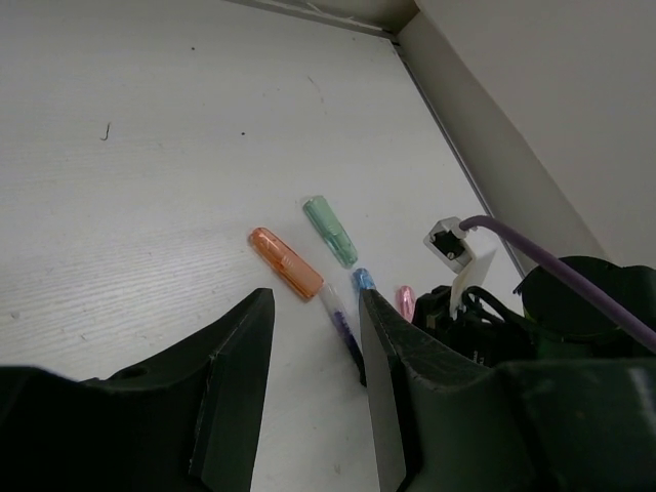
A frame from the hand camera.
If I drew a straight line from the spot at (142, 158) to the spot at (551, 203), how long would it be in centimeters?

~62.3cm.

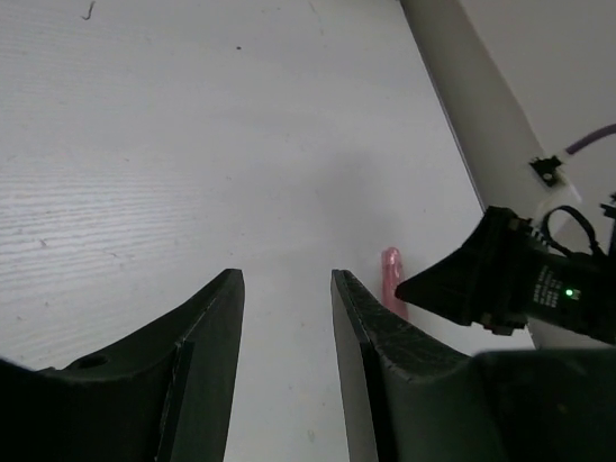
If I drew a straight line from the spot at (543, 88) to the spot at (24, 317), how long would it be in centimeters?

~70.2cm.

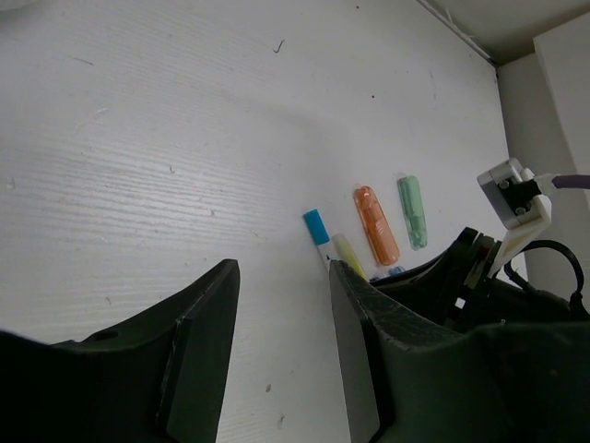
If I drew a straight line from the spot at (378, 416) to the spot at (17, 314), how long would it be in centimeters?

~19.3cm.

